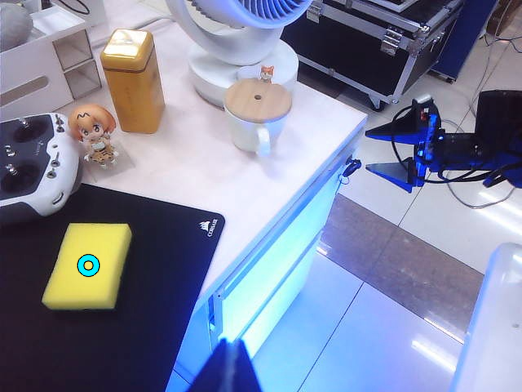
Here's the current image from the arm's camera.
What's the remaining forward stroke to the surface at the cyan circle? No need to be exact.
around 0.26 meters
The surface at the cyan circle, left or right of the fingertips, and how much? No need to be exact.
left by 0.19 meters
